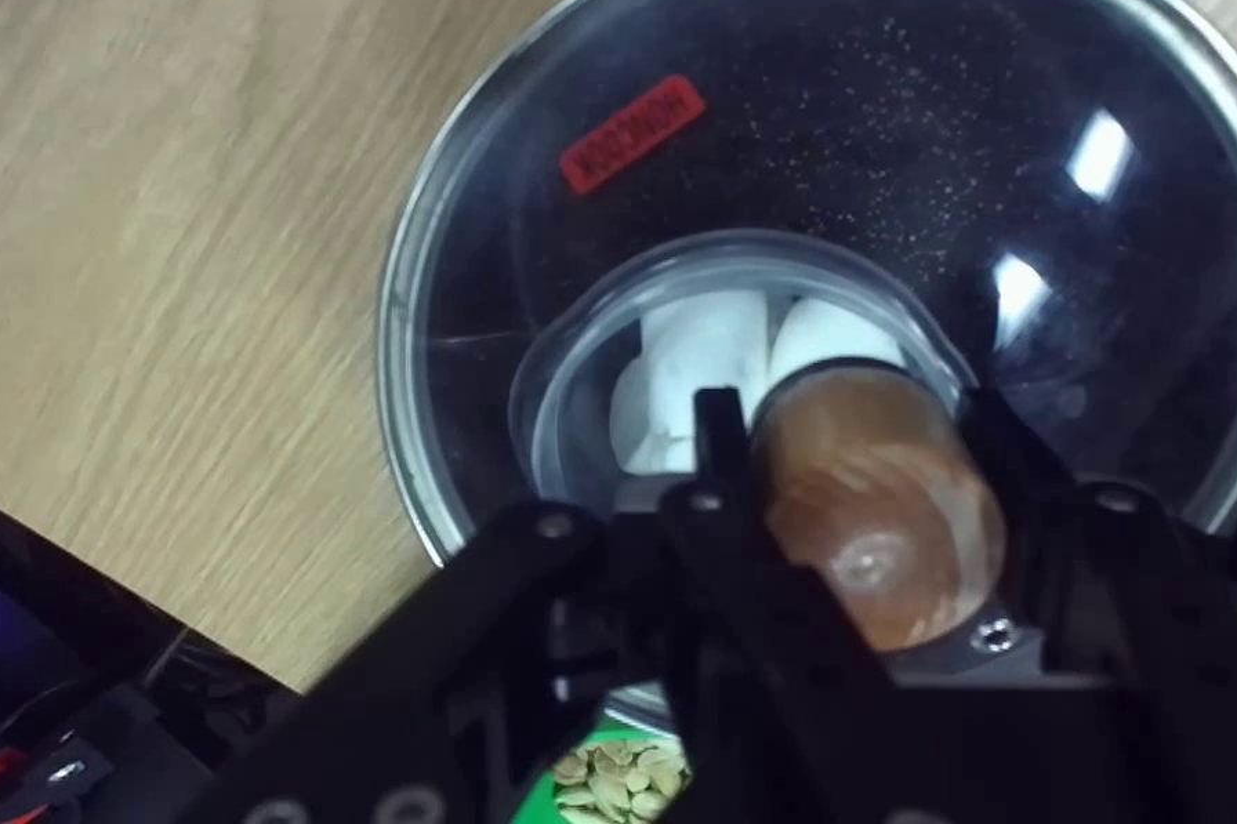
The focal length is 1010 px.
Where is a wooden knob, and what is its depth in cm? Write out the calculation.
Position in the image: (880, 497)
Edge pixels: (804, 375), (949, 630)
Apparent size = √((949 − 804)² + (630 − 375)²) = 293 px
Real size ≈ 4.3 cm
Distance from the camera = focal length × real size ÷ apparent size = 1010 × 4.3 ÷ 293 = 14.8 cm
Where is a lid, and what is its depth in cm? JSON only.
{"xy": [935, 97], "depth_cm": 17.0}
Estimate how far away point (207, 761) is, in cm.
38.1
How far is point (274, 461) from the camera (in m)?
0.296
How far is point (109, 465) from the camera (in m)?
0.302
